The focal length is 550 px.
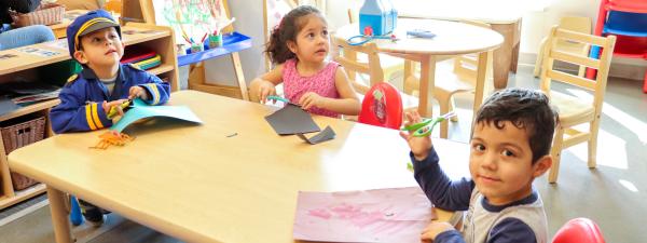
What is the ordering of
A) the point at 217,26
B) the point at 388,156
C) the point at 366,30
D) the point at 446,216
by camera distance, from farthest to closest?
the point at 217,26 → the point at 366,30 → the point at 388,156 → the point at 446,216

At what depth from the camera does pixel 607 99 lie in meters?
3.74

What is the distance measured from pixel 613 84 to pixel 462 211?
3.54m

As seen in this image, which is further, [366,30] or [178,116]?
[366,30]

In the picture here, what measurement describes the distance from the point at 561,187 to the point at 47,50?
2.40 m

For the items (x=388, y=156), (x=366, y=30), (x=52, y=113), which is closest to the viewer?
(x=388, y=156)

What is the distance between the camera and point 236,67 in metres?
3.53

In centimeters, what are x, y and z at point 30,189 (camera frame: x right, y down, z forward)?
(-131, 30, 246)

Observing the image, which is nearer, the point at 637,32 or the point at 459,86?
the point at 459,86

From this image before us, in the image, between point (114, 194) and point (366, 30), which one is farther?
point (366, 30)

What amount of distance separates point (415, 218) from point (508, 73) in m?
3.36

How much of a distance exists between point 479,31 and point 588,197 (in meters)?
1.00

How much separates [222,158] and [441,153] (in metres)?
0.53

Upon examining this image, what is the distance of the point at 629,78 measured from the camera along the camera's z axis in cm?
422

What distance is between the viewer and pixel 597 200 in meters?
2.42

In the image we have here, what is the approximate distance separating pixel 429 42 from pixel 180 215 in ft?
6.12

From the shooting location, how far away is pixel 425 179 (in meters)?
1.10

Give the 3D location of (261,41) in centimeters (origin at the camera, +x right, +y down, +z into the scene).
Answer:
(-41, -52, 361)

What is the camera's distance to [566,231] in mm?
973

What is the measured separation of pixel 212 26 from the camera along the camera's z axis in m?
3.45

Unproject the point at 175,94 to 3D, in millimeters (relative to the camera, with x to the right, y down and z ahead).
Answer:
(-510, -93, 1898)

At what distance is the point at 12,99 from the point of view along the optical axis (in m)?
2.31

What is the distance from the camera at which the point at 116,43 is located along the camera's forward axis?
1.78 m
